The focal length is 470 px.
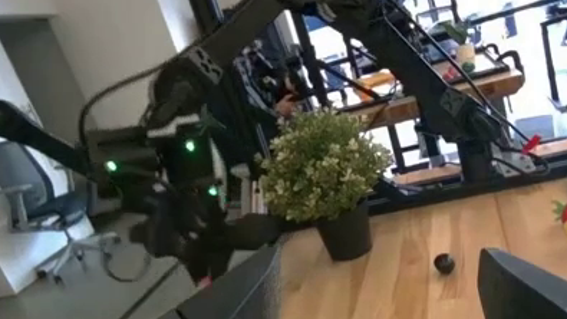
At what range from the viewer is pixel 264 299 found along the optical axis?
8.6 cm

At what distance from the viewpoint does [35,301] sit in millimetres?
3680

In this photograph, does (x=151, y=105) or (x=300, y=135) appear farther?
(x=300, y=135)

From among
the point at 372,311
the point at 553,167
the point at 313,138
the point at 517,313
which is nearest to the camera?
the point at 517,313

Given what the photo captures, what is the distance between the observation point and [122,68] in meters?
4.57

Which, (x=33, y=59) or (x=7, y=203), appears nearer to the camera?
(x=7, y=203)

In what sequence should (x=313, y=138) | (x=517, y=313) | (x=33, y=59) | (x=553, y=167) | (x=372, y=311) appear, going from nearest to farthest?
(x=517, y=313) < (x=372, y=311) < (x=313, y=138) < (x=553, y=167) < (x=33, y=59)

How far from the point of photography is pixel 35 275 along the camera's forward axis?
3.90 m

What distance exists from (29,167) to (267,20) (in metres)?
3.87

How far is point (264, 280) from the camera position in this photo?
0.283 feet

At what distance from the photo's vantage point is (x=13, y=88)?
413.8cm

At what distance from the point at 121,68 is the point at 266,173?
427.8cm

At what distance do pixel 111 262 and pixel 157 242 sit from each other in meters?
3.77

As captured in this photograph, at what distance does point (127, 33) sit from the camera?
4.46 metres

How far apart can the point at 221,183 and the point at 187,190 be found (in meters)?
0.04

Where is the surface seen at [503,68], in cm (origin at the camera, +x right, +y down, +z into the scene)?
(86.2, -36.0, 175.0)

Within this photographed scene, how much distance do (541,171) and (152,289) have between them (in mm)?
2907

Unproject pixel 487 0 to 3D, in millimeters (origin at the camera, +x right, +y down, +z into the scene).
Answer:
(1889, -1474, 4176)

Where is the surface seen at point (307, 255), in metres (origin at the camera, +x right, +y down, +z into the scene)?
(0.040, 0.150, 0.726)

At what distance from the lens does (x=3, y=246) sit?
148.24 inches

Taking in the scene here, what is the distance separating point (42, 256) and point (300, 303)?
3952mm

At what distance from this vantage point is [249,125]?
2.641 feet

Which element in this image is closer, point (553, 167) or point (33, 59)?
point (553, 167)
